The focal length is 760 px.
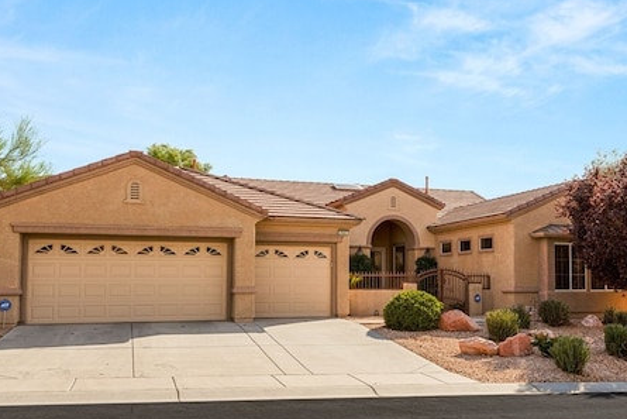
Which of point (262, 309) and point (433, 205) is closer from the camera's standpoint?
point (262, 309)

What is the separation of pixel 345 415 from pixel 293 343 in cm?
761

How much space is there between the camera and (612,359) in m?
17.1

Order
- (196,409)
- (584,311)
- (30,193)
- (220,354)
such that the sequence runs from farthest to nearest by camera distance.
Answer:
(584,311) → (30,193) → (220,354) → (196,409)

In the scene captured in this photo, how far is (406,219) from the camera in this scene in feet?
104

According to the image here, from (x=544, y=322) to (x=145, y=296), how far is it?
12.2 m

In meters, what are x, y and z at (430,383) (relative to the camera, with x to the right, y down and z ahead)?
(2.24, 3.32, 14.51)

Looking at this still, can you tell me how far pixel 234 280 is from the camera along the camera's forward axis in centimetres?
2195

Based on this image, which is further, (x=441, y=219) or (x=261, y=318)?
(x=441, y=219)

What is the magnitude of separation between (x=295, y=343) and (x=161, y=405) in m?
7.12

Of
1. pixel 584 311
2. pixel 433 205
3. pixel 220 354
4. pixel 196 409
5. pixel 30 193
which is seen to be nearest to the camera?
pixel 196 409

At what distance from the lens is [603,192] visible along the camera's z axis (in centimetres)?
2009

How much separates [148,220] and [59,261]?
8.38 feet

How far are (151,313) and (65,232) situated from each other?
3234 millimetres

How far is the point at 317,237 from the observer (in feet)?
78.5

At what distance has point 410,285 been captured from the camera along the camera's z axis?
25402mm

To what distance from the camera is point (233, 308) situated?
864 inches

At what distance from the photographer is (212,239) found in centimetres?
2221

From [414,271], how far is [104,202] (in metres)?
14.2

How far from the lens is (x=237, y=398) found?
41.8ft

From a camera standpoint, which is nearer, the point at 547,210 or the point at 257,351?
the point at 257,351

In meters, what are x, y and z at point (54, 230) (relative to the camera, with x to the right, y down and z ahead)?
(-6.80, 0.55, 20.58)

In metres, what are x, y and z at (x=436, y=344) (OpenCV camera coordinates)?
(3.07, 3.38, 18.91)
